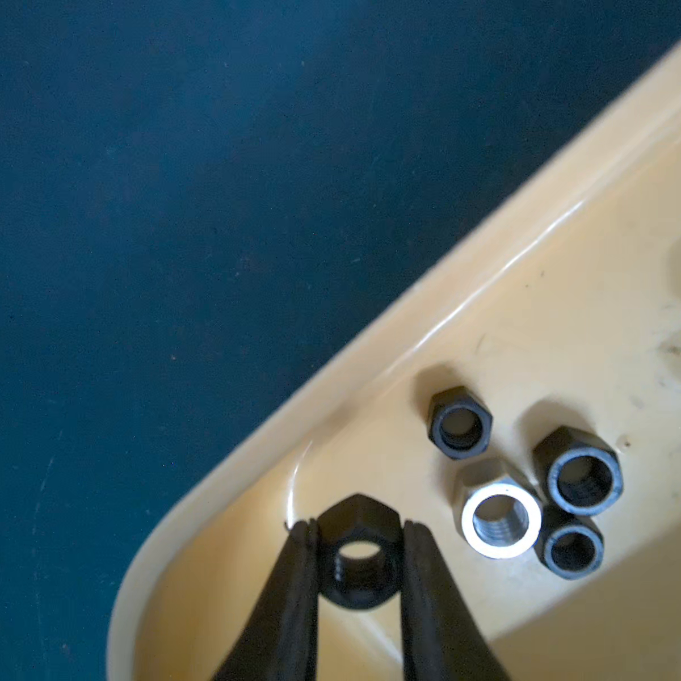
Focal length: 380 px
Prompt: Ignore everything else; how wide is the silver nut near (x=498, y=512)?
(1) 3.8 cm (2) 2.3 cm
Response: 2

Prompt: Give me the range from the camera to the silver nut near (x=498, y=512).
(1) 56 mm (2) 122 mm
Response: 2

